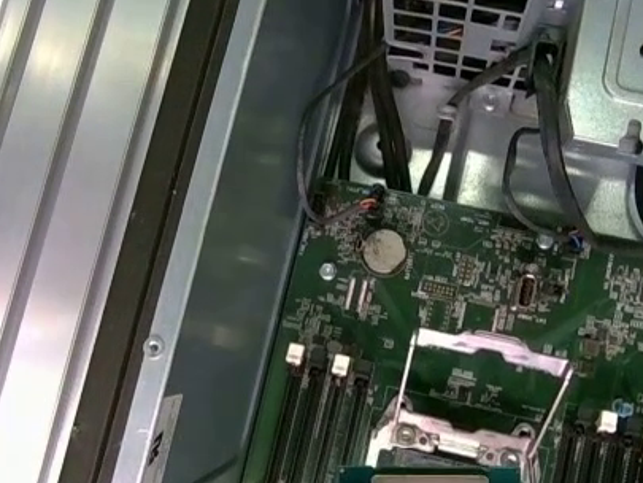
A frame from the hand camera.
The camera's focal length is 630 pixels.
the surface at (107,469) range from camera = 140 millimeters
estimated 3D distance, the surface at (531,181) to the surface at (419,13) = 101 millimeters
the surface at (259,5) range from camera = 159 millimeters
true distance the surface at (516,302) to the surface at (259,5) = 179 millimeters
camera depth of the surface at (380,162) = 302 millimeters
